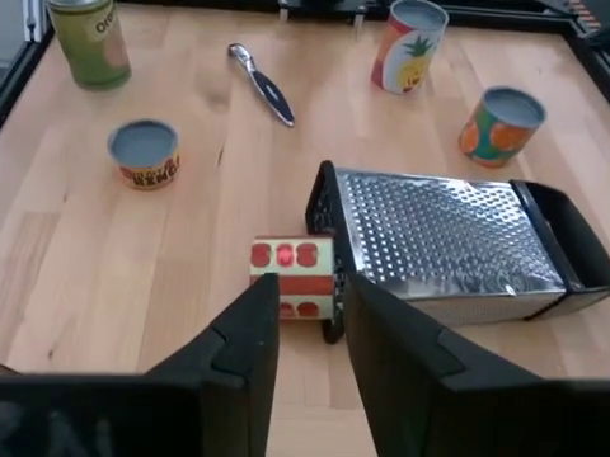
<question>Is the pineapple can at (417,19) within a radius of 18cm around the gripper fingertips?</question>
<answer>no</answer>
